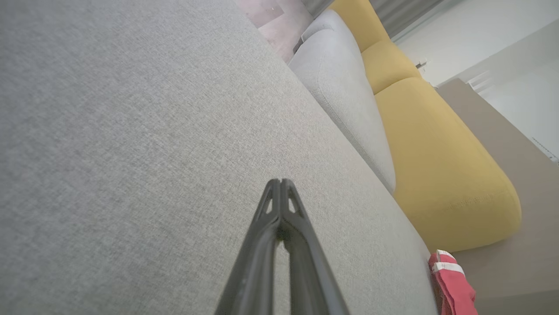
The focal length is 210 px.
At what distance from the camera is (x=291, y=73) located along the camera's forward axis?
1.243 feet

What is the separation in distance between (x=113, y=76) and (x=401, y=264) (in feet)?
1.47

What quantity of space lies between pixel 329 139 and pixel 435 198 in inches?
25.55

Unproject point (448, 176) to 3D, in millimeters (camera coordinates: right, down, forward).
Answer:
(635, 37, 782)

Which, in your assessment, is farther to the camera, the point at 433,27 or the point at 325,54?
the point at 433,27

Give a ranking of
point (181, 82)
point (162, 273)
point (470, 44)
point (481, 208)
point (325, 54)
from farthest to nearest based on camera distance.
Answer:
point (470, 44) → point (325, 54) → point (481, 208) → point (181, 82) → point (162, 273)

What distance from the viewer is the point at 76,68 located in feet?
0.41

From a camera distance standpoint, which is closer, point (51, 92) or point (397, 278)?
point (51, 92)

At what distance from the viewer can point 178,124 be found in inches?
6.25

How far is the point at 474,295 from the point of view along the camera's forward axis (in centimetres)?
44.3

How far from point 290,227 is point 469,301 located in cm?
58.2

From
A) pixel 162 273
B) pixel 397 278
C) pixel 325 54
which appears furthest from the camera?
pixel 325 54

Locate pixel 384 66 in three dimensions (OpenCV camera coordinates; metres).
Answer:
(0.903, -0.862, 1.803)

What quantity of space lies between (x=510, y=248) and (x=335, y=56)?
3.391 ft

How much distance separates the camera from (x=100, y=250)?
10.4 cm

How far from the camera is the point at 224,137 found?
0.609ft

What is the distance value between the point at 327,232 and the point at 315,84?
0.53m

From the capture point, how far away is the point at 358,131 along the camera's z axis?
27.79 inches

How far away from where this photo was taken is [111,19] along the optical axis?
155mm

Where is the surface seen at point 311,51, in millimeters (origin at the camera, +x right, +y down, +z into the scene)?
(147, -523, 961)

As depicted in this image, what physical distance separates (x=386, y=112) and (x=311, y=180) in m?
1.32

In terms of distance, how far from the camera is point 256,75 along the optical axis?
10.63 inches

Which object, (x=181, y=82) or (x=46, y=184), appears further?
(x=181, y=82)
